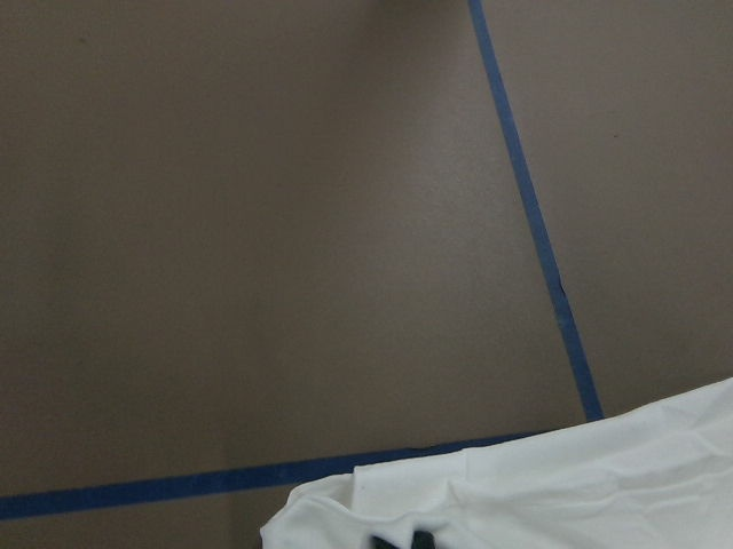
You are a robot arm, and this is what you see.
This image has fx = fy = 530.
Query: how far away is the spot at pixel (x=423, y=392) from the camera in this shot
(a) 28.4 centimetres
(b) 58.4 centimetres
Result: (a)
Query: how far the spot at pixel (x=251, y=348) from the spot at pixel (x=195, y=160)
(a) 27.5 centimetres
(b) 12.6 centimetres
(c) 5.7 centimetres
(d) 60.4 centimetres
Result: (b)
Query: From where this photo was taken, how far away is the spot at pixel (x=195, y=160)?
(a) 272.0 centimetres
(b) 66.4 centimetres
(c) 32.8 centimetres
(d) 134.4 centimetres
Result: (c)
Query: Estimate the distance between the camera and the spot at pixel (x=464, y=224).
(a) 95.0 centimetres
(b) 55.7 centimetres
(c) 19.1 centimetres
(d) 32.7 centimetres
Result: (d)
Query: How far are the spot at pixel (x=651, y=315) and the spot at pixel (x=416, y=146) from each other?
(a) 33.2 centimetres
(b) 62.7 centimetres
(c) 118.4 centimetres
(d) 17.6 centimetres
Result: (d)
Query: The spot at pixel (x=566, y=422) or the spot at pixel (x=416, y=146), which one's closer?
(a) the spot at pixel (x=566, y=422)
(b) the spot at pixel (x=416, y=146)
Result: (a)
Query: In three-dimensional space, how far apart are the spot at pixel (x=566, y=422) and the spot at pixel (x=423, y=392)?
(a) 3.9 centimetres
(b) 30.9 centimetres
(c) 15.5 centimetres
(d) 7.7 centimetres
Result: (d)
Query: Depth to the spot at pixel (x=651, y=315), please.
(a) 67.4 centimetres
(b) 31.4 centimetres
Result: (b)
